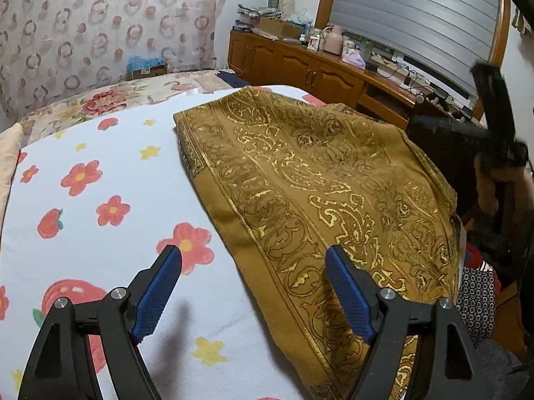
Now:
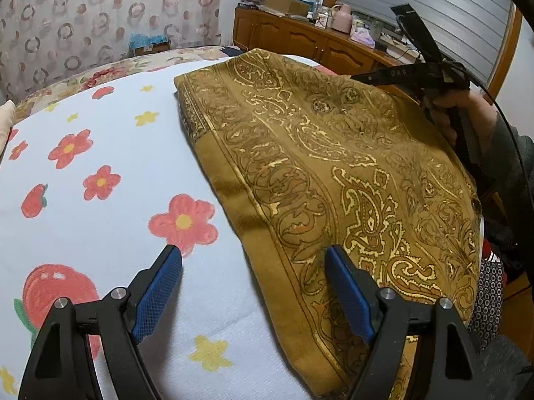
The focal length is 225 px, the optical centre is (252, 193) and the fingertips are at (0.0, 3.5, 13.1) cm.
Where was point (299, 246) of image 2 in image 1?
[281, 259]
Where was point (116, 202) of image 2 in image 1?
[127, 228]
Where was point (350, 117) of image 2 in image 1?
[332, 148]
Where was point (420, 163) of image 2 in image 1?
[396, 186]
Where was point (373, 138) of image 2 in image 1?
[353, 166]
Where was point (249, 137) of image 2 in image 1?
[240, 173]
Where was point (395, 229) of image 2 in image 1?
[373, 243]
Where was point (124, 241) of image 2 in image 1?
[136, 261]
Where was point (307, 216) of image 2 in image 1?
[286, 233]
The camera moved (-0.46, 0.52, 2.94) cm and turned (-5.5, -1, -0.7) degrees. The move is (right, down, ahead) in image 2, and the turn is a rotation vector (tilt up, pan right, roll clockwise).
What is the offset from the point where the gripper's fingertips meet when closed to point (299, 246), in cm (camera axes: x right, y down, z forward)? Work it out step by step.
Match in image 1: (281, 259)
Lens distortion: too large to triangulate
Depth ≈ 11.3 cm
Right of the camera = (x - centre x) · depth / focal length = (299 - 252) · 11.3 / 225 = 2.4 cm
Down from the camera = (y - centre y) · depth / focal length = (246 - 193) · 11.3 / 225 = 2.7 cm
From the fingertips = (right, down, depth) - fingertips = (2.4, 2.7, 11.3) - (0.0, 3.5, 13.1) = (2.4, -0.8, -1.8) cm
If I closed now, would that point be between the fingertips? maybe
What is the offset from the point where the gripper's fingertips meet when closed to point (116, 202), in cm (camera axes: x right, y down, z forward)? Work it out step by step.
Match in image 1: (127, 228)
Lens distortion: too large to triangulate
Depth ≈ 13.2 cm
Right of the camera ≈ -9.3 cm
Down from the camera ≈ 0.7 cm
From the fingertips = (right, down, depth) - fingertips = (-9.3, 0.7, 13.2) - (0.0, 3.5, 13.1) = (-9.3, -2.8, 0.1) cm
If I closed now, would that point be between the fingertips? no
